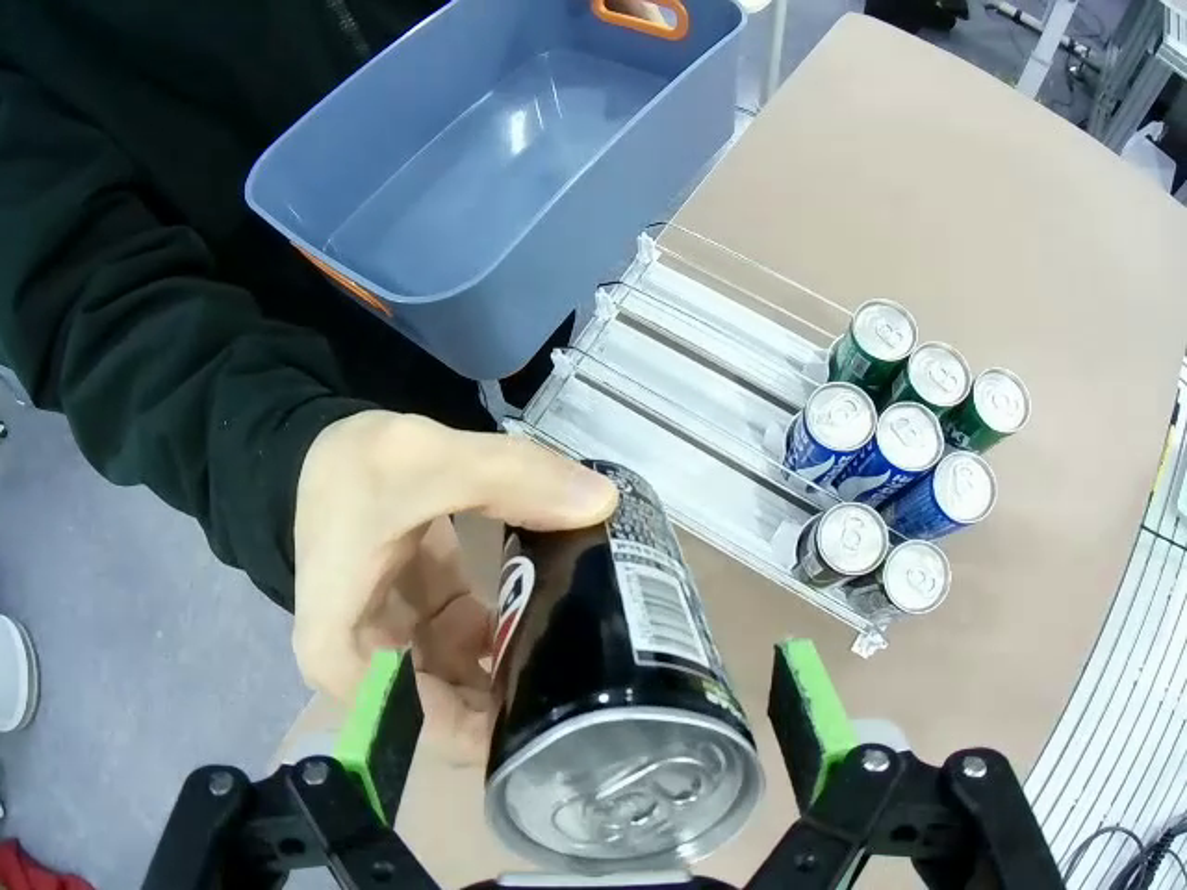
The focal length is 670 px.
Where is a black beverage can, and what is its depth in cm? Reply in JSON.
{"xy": [624, 685], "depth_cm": 10.8}
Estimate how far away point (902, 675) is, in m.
0.519
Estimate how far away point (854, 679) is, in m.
0.524
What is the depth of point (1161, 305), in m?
0.584
